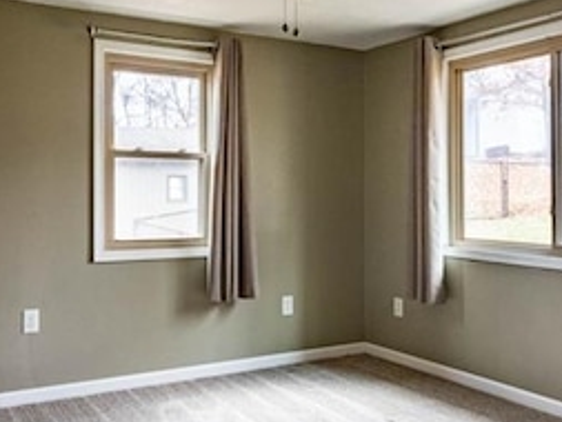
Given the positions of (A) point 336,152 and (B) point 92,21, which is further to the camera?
(A) point 336,152

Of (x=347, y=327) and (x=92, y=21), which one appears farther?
(x=347, y=327)

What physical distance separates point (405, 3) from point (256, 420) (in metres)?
2.44

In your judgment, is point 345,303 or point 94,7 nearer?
point 94,7

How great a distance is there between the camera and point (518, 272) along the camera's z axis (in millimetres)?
3872

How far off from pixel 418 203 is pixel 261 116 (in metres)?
1.23

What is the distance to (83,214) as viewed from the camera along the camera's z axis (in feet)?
13.3

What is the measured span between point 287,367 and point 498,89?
2283 mm

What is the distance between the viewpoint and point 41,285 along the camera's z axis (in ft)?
12.9

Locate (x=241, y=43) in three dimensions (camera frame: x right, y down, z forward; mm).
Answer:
(-261, -1108, 4503)

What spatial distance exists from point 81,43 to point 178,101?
0.70 m

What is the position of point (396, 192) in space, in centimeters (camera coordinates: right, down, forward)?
(82, -13, 479)

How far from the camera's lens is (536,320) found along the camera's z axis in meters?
3.75

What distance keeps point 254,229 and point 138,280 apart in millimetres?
836

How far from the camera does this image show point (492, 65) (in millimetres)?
4152

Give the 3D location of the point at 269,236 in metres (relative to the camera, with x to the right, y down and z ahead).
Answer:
(-0.07, 0.18, 4.74)

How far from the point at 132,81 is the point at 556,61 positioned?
2491 mm

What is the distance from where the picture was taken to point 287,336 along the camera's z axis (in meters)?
4.80

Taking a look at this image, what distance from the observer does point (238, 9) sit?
4.04 metres

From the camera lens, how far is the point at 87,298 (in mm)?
4062

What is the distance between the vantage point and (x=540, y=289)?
3.74m
